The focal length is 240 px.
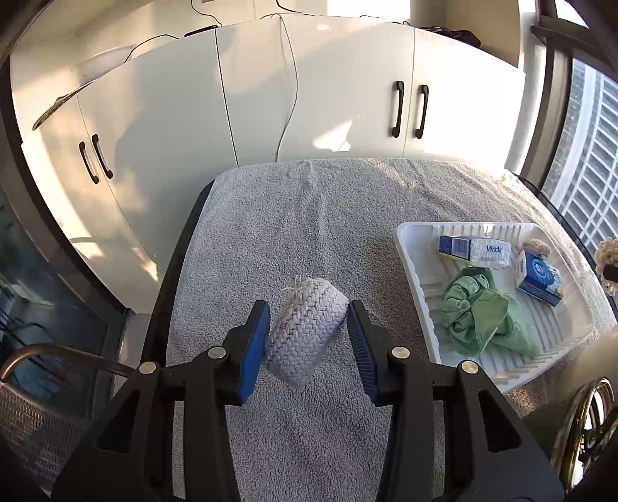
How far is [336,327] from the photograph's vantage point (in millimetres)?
108

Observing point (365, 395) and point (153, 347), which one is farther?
point (153, 347)

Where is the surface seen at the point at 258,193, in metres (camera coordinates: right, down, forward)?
(-0.073, -0.079, 0.347)

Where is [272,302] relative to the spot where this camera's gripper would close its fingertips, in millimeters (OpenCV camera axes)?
(-31, 17, 86)

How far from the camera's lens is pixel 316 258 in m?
0.252

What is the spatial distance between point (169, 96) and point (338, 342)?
512 mm

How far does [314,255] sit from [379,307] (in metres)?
0.089

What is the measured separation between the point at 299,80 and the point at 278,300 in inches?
15.40

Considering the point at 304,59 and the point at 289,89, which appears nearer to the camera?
the point at 304,59

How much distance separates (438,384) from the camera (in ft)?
0.203

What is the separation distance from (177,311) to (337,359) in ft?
0.528

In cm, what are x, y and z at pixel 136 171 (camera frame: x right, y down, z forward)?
(-41.4, -18.3, 45.1)

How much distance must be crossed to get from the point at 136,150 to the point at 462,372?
0.630 metres

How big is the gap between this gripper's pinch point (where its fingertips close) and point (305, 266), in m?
0.116

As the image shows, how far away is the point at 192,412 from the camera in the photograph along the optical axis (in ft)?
0.158

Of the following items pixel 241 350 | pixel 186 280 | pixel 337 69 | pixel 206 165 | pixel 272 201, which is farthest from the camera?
pixel 206 165

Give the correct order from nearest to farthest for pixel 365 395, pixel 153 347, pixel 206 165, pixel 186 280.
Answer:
pixel 365 395 < pixel 153 347 < pixel 186 280 < pixel 206 165

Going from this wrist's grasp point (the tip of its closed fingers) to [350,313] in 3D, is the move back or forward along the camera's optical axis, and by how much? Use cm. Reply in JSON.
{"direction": "back", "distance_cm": 2.1}

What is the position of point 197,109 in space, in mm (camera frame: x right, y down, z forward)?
(-218, -274, 384)

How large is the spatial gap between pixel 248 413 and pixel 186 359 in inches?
2.92

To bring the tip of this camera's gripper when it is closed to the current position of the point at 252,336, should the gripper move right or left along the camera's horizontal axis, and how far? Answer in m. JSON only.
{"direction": "left", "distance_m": 0.021}

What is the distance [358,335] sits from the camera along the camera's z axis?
0.094 m

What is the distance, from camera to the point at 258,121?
0.422m

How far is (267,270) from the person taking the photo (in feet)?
0.801

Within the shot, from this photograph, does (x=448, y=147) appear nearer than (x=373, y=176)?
No

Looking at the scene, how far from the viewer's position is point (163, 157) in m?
0.443

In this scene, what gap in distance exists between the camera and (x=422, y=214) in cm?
30.0
